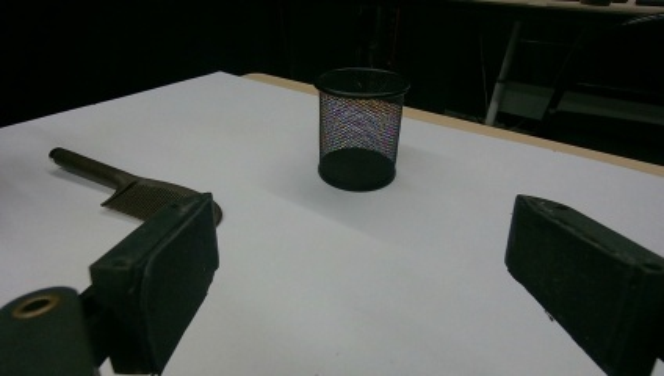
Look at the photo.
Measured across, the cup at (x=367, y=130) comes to 75 mm.
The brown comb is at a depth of 313 mm.
